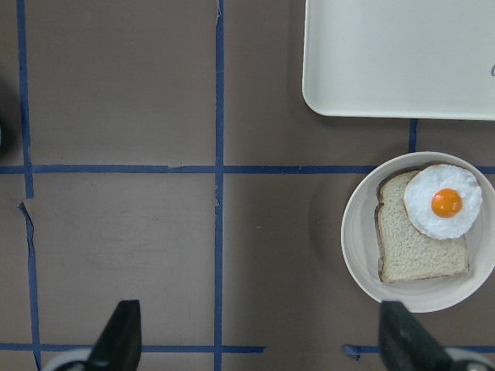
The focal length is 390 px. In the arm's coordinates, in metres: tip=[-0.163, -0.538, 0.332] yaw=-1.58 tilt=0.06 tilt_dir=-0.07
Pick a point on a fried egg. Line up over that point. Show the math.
Fried egg: at (442, 193)
Going straight down, the gripper lands at: (237, 200)
Gap right in the image ~ 0.242 m
Gap up in the image ~ 0.007 m
Image right, in the arm's axes = (cos(yaw), sin(yaw)) = (cos(-1.58), sin(-1.58)) = (-0.009, -1.000)
Image up, in the arm's axes = (-sin(yaw), cos(yaw)) = (1.000, -0.009)
Move = gap right * image right + gap up * image up = 0.242 * (-0.009, -1.000) + 0.007 * (1.000, -0.009) = (0.005, -0.242) m
Goal = tip + move = (-0.163, -0.538) + (0.005, -0.242) = (-0.158, -0.780) m
Length of the move = sqrt(0.005**2 + (-0.242)**2) = 0.242 m
Lined up to begin with (within 0.02 m)? 0.242 >= 0.02, so no
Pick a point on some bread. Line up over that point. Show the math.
Bread: at (413, 256)
Going straight down, the gripper lands at: (237, 200)
Gap right in the image ~ 0.214 m
Gap up in the image ~ -0.071 m
Image right, in the arm's axes = (cos(yaw), sin(yaw)) = (cos(-1.58), sin(-1.58)) = (-0.009, -1.000)
Image up, in the arm's axes = (-sin(yaw), cos(yaw)) = (1.000, -0.009)
Move = gap right * image right + gap up * image up = 0.214 * (-0.009, -1.000) + (-0.071) * (1.000, -0.009) = (-0.073, -0.213) m
Goal = tip + move = (-0.163, -0.538) + (-0.073, -0.213) = (-0.236, -0.751) m
Length of the move = sqrt((-0.073)**2 + (-0.213)**2) = 0.225 m
Lined up to begin with (within 0.02 m)? 0.225 >= 0.02, so no
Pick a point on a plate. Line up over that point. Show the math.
Plate: at (436, 294)
Going straight down, the gripper lands at: (237, 200)
Gap right in the image ~ 0.245 m
Gap up in the image ~ -0.122 m
Image right, in the arm's axes = (cos(yaw), sin(yaw)) = (cos(-1.58), sin(-1.58)) = (-0.009, -1.000)
Image up, in the arm's axes = (-sin(yaw), cos(yaw)) = (1.000, -0.009)
Move = gap right * image right + gap up * image up = 0.245 * (-0.009, -1.000) + (-0.122) * (1.000, -0.009) = (-0.124, -0.244) m
Goal = tip + move = (-0.163, -0.538) + (-0.124, -0.244) = (-0.287, -0.782) m
Length of the move = sqrt((-0.124)**2 + (-0.244)**2) = 0.274 m
Lined up to begin with (within 0.02 m)? 0.274 >= 0.02, so no
